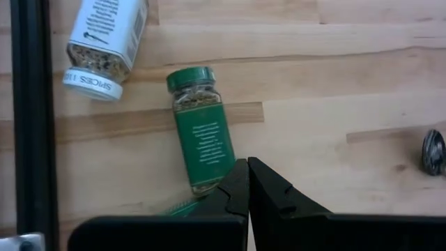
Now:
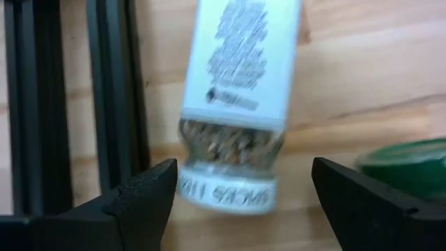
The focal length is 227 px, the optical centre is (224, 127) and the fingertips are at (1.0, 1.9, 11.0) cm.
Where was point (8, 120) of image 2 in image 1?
out of view
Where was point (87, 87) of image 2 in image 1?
[9, 26]
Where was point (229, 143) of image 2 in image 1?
[93, 58]
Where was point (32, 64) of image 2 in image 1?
out of view
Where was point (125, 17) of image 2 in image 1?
out of view
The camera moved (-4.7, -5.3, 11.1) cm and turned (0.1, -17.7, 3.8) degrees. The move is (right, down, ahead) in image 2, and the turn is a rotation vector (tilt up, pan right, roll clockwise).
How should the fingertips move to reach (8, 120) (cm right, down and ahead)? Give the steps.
Same point in image 1: out of view, so can't triangulate
Depth ≈ 12.1 cm
Right of the camera ≈ -11.7 cm
Down from the camera ≈ -0.4 cm
From the fingertips = (right, down, depth) - fingertips = (-11.7, -0.4, 12.1) - (1.0, 1.9, 11.0) = (-12.7, -2.3, 1.1) cm
Between the fingers? no
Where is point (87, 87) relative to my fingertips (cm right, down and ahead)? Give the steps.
Same point in image 1: (9, 26)
Lens distortion: small
Corrected for the turn = (9, 26) rotated by (-0.1, 17.7, -3.8) degrees = (110, 56)
Disparity in y = 56 - 87 = -31 px
Pixels from centre = 56 - 127 = -71 px
Depth = (focal length * move down - pixels from centre * move ahead) / disparity = (227 * (-5.3) - (-71) * 11.1) / (-31) = (-1203.1 - (-788.1)) / (-31) = -415 / (-31) = 13.4 cm
Right of the camera ≈ -8.3 cm
Down from the camera ≈ -2.4 cm
From the fingertips = (right, down, depth) - fingertips = (-8.3, -2.4, 13.4) - (1.0, 1.9, 11.0) = (-9.3, -4.3, 2.4) cm
Between the fingers? no
